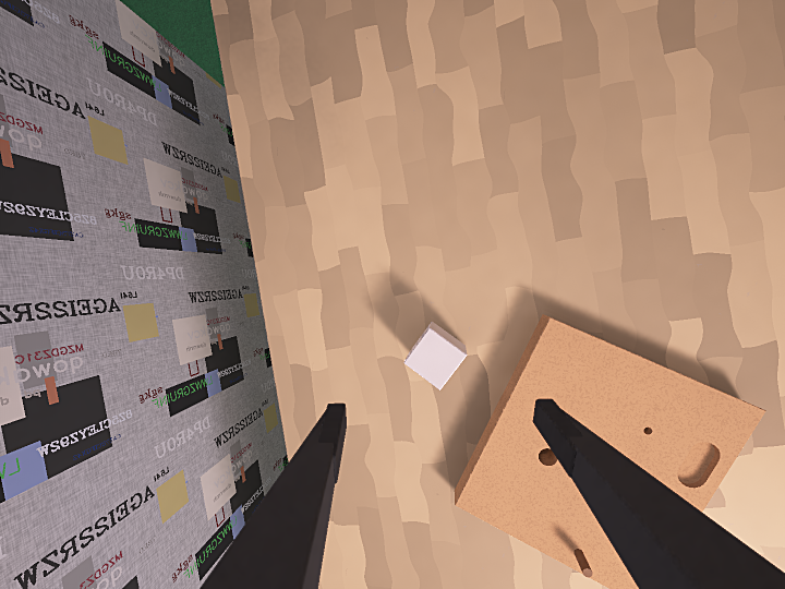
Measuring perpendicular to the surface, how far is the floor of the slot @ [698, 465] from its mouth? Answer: 0.4 cm
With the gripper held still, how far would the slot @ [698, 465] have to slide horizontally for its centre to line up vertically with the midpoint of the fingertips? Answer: 17.7 cm
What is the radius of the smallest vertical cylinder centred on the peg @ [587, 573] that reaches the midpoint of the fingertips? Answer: 17.1 cm
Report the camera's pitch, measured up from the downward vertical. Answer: 11 deg
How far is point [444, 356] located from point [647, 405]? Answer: 13.5 cm
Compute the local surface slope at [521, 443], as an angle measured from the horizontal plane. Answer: 0 deg
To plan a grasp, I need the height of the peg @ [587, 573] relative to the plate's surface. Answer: 1.5 cm
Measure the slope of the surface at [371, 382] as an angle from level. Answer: 0 deg
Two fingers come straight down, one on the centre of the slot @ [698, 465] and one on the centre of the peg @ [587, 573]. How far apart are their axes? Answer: 9.8 cm
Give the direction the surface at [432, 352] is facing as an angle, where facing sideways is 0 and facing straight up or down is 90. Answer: 90 deg
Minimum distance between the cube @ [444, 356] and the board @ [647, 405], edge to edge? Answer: 4.0 cm
